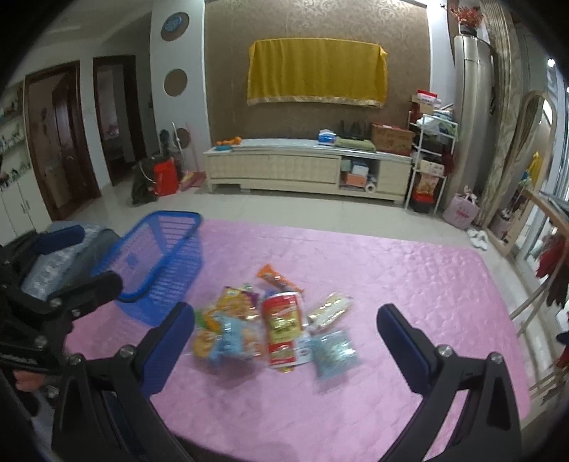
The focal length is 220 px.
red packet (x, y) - (283, 327)
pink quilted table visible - true
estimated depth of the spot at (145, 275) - 47.1 cm
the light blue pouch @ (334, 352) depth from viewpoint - 30.3 cm
